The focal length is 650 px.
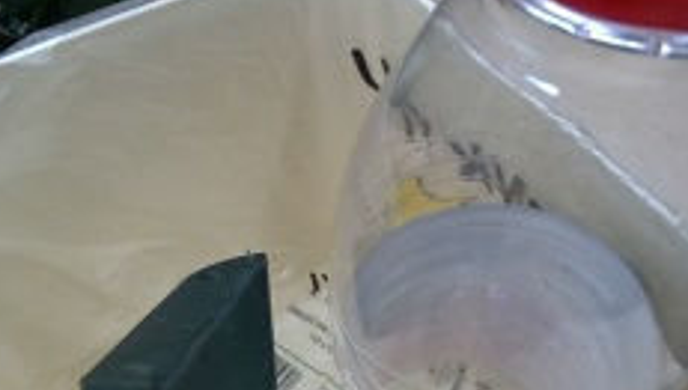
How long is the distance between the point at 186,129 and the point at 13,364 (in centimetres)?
9.1

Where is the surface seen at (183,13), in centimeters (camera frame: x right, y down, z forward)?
(-4.0, -4.6, 17.7)

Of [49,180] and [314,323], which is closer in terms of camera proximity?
[49,180]

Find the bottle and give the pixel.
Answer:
(540, 296)

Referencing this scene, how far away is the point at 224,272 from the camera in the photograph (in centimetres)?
9.3

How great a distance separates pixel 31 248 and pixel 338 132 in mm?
96

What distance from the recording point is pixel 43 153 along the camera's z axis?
0.586 ft

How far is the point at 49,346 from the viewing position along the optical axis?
0.725 feet

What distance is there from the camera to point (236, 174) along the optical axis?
0.221 metres

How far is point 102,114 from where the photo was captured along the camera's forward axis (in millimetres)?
182

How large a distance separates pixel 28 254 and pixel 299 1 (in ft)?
0.338

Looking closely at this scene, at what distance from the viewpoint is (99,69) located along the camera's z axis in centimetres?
17.5

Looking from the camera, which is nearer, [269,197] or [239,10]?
[239,10]

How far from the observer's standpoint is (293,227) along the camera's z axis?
0.254 m

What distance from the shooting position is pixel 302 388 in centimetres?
24.9

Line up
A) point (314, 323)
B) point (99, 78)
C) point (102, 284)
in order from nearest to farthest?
point (99, 78), point (102, 284), point (314, 323)

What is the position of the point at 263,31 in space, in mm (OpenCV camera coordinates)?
(-21, -46, 192)
